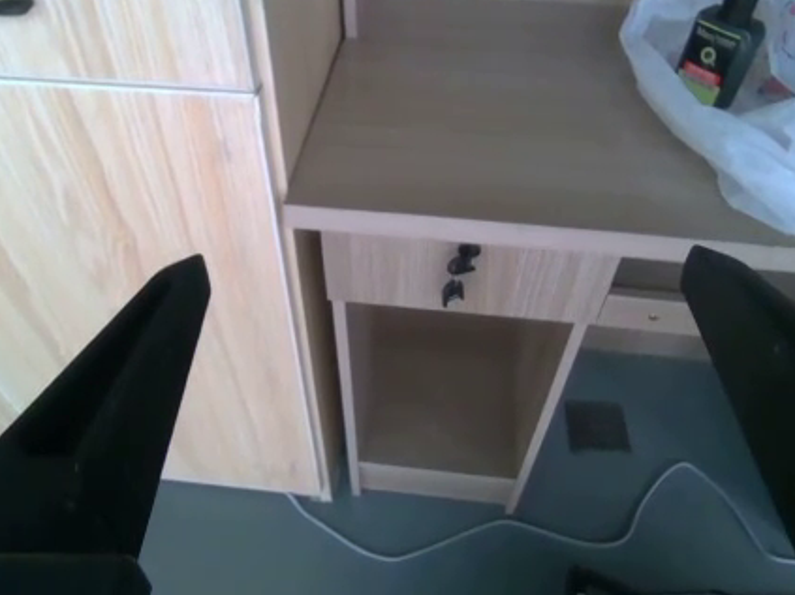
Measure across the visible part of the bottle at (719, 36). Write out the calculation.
Real size ≈ 6.4 cm
Edges: (694, 25), (754, 52)
Apparent size = sqrt((754 - 694)^2 + (52 - 25)^2) = 66 px
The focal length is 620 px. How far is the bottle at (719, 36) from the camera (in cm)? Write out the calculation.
Distance = focal length * real size / apparent size = 620 * 6.4 / 66 = 60.1 cm
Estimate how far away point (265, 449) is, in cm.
91.3
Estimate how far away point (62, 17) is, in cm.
45.3
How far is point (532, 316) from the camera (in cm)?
65.9
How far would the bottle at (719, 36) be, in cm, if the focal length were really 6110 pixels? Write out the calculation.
Distance = focal length * real size / apparent size = 6110 * 6.4 / 66 = 592.5 cm
